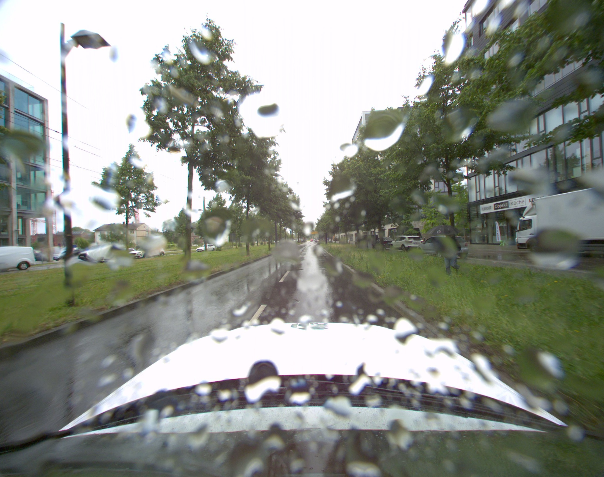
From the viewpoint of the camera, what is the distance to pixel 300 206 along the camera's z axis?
40.5 m

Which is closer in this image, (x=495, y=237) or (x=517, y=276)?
(x=517, y=276)

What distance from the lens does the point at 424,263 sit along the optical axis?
9796 millimetres

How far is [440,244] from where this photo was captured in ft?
26.3

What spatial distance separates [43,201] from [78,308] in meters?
46.5

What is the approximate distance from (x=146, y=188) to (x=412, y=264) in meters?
23.7

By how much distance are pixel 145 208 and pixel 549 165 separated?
126 ft

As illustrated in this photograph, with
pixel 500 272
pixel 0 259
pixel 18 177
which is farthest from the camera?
pixel 18 177

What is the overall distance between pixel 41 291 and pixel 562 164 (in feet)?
111

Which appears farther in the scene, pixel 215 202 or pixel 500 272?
pixel 215 202

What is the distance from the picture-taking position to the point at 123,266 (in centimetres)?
1627

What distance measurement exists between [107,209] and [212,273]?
15.6 metres

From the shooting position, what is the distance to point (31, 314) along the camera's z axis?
4.51 meters

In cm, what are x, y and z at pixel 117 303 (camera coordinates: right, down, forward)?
(-433, 150, 518)

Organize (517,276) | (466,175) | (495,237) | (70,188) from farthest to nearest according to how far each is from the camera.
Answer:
1. (495,237)
2. (466,175)
3. (517,276)
4. (70,188)

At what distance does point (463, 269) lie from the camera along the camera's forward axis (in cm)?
759

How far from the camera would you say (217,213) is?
38781 millimetres

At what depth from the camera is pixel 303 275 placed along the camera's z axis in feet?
32.0

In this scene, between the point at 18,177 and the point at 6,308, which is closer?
the point at 6,308

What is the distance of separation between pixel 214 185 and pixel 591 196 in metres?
19.2

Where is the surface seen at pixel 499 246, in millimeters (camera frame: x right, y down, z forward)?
(18765, 877, 21885)

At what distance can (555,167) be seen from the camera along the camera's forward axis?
1791cm

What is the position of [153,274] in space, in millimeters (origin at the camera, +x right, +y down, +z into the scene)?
(-7368, 1756, 10934)
